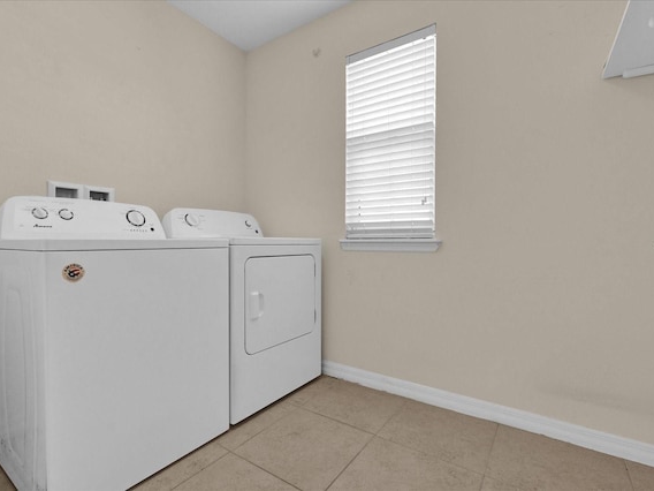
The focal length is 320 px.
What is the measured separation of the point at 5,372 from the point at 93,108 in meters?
1.27

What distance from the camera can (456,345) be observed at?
5.38ft

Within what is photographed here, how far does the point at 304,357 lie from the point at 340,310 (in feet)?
1.19

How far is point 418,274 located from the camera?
1.75 m

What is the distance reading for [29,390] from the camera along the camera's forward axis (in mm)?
1004

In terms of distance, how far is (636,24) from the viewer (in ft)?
3.10

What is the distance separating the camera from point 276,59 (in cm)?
231

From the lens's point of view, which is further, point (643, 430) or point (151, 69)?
point (151, 69)

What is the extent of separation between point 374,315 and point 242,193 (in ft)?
4.56

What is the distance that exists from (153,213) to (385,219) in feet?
4.07

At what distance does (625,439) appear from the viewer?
4.15 ft

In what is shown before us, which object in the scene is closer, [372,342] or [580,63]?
[580,63]

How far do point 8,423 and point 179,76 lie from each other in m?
1.95

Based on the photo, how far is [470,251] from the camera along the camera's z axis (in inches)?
62.9

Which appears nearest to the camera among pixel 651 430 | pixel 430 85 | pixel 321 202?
pixel 651 430

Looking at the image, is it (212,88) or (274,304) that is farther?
(212,88)

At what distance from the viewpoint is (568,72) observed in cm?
135

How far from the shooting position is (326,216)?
2084 millimetres

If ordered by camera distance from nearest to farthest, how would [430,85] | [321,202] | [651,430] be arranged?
1. [651,430]
2. [430,85]
3. [321,202]

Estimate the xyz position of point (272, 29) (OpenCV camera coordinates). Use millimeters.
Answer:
(-379, -1503, 2207)

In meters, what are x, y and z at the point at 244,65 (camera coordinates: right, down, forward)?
(-0.64, -1.41, 2.49)

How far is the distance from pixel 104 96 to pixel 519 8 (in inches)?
83.0

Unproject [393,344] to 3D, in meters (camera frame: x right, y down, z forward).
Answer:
(0.39, 0.57, 1.84)
